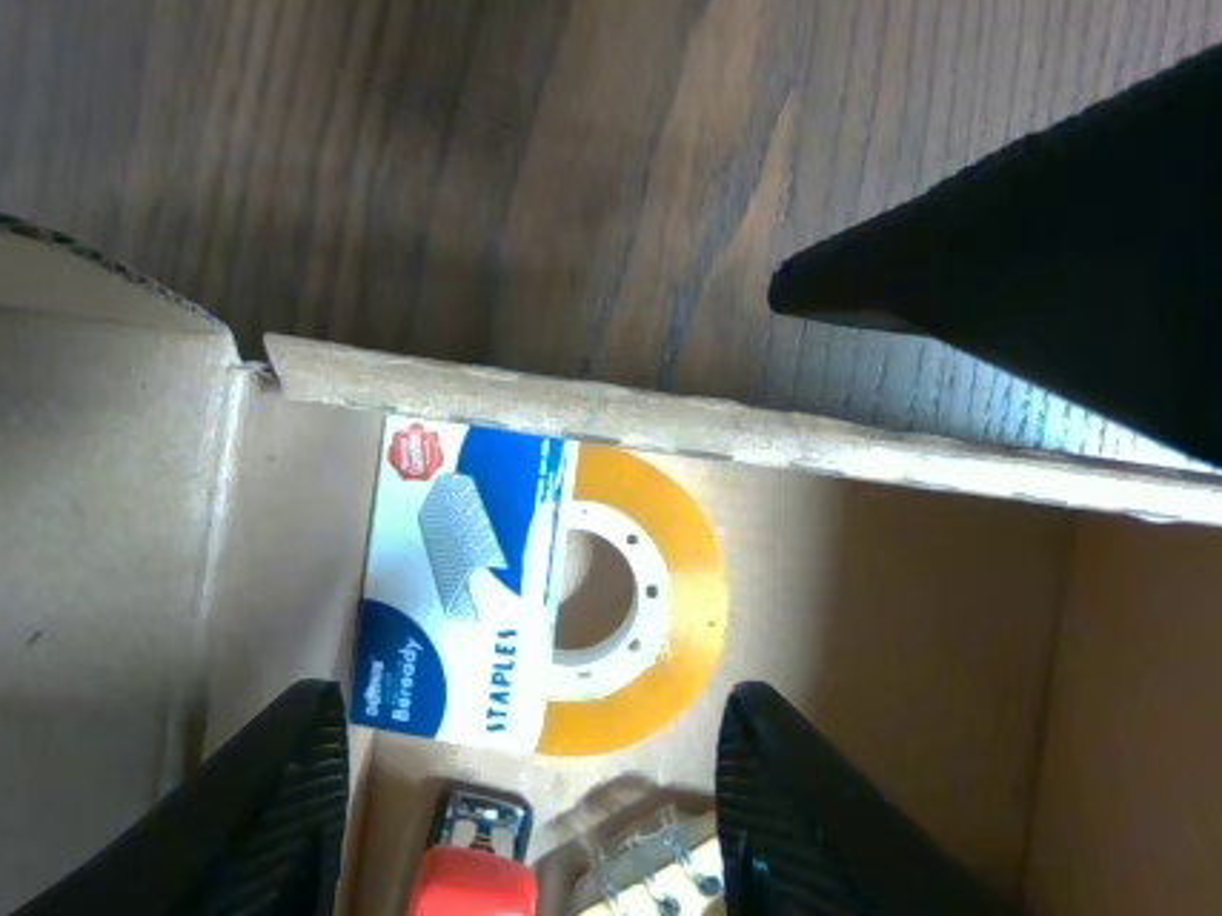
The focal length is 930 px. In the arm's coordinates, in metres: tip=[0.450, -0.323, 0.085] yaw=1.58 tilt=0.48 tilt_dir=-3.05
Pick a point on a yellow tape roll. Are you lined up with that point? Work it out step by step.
Yellow tape roll: pixel (590, 728)
Where the gripper would land: (532, 622)
Gap right in the picture: about 0.010 m
Gap up in the picture: about -0.023 m
Picture right, in the arm's axes = (cos(yaw), sin(yaw)) = (cos(1.58), sin(1.58)) = (-0.009, 1.000)
Picture up, in the arm's axes = (-sin(yaw), cos(yaw)) = (-1.000, -0.009)
Move = gap right * picture right + gap up * picture up = 0.010 * (-0.009, 1.000) + (-0.023) * (-1.000, -0.009) = (0.023, 0.010) m
Target = tip + move = (0.450, -0.323) + (0.023, 0.010) = (0.473, -0.313) m
Length of the move = sqrt(0.023^2 + 0.010^2) = 0.025 m
Lined up (within 0.02 m)? 0.025 >= 0.02, so no
